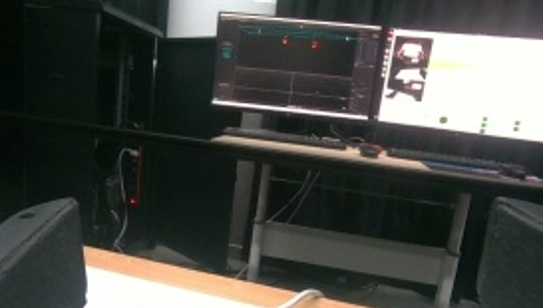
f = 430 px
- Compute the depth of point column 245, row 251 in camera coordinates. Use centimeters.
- 214.6 centimeters.
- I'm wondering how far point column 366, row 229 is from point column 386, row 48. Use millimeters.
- roughly 864 millimeters
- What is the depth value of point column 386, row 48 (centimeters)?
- 168.6 centimeters from the camera.
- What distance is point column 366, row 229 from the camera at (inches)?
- 82.8 inches from the camera.
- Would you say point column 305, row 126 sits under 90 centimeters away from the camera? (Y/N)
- N
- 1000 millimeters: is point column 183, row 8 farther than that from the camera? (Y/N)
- Y
